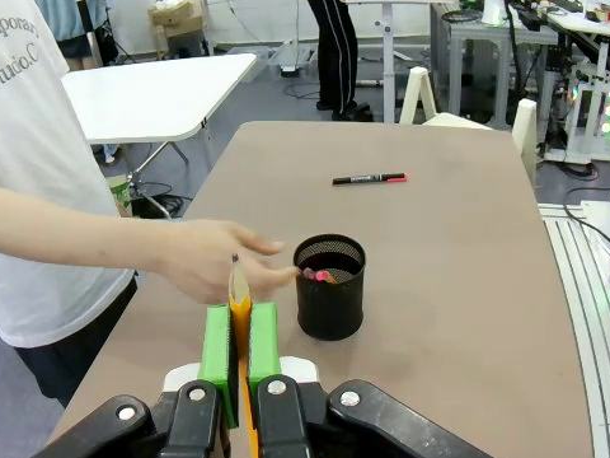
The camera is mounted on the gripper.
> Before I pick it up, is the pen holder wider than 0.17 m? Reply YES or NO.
NO
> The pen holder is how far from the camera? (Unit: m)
0.505
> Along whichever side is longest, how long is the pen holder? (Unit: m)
0.127
